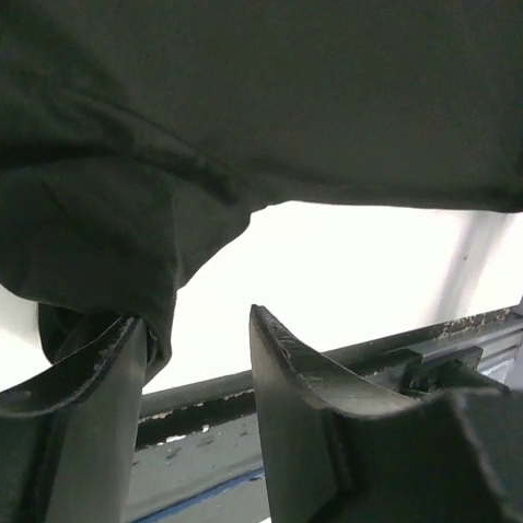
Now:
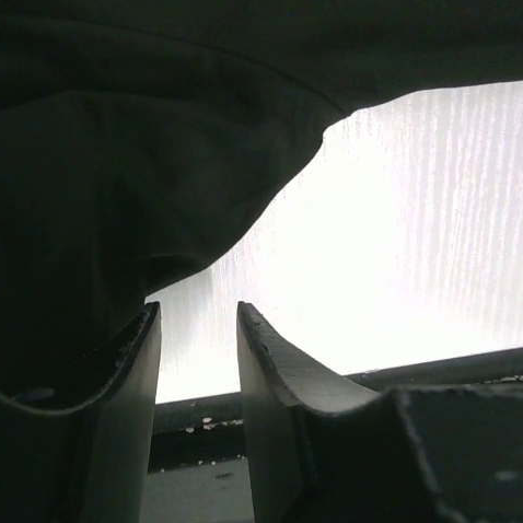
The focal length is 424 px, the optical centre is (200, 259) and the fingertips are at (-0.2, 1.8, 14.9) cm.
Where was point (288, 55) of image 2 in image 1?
[242, 167]
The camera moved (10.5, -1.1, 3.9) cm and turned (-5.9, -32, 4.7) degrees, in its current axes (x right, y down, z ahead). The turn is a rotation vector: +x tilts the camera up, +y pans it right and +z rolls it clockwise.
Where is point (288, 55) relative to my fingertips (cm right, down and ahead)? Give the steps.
In image 1: (242, 167)
Lens distortion: small
Without the rotation = (242, 167) rotated by (5.9, 32, -4.7) degrees = (520, 73)
Parallax in x = 520 - 288 = 232 px
Pixels from centre = 520 - 200 = 320 px
Depth = (focal length * move right - pixels from centre * move ahead) / parallax = (424 * 10.5 - 320 * 3.9) / 232 = (4452 - 1248) / 232 = 3204 / 232 = 13.8 cm
Right of the camera = (x - centre x) * depth / focal length = (288 - 200) * 13.8 / 424 = 2.9 cm
Down from the camera = (y - centre y) * depth / focal length = (55 - 259) * 13.8 / 424 = -6.6 cm
From the fingertips = (right, down, depth) - fingertips = (2.9, -6.6, 13.8) - (-0.2, 1.8, 14.9) = (3.1, -8.4, -1.1) cm
Between the fingers? no
